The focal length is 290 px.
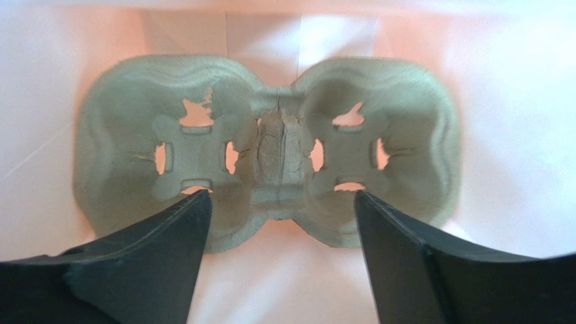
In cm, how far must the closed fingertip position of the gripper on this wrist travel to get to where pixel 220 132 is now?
5.6

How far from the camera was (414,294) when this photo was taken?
0.080 metres

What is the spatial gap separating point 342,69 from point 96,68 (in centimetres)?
22.3

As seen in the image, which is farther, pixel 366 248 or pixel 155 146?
pixel 155 146

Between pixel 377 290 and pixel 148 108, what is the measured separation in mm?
147

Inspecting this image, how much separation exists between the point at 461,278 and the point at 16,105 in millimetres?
348

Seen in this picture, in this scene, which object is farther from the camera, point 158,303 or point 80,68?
point 80,68

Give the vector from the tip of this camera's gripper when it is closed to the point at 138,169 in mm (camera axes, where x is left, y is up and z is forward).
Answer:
(84, 12, 19)

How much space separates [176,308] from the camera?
100 millimetres

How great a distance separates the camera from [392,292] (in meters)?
0.097

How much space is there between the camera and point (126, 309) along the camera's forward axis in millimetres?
71

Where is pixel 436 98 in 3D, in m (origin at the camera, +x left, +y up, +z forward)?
(-0.089, 0.036, 0.169)

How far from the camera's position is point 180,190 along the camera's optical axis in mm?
177

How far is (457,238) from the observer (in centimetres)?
8.3

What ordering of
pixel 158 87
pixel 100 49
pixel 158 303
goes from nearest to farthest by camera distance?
pixel 158 303 → pixel 158 87 → pixel 100 49

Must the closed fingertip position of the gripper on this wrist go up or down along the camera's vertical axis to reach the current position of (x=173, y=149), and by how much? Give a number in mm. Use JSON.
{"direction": "up", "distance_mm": 24}

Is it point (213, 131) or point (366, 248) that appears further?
point (213, 131)

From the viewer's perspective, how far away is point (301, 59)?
0.273 meters

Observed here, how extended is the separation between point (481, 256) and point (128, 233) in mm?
94

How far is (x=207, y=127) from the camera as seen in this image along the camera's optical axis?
175 mm

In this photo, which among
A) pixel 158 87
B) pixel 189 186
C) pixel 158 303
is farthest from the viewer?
pixel 189 186

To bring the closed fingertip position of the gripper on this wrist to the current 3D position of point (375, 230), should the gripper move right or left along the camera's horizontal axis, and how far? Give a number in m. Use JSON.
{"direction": "right", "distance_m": 0.037}

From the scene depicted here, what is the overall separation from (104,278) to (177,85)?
116 mm

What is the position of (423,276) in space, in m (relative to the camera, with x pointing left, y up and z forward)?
(-0.036, -0.030, 0.075)

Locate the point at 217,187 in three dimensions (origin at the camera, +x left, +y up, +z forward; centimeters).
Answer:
(4.0, -1.6, 17.5)

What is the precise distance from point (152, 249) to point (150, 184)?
0.326ft

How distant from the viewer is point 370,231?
122 mm
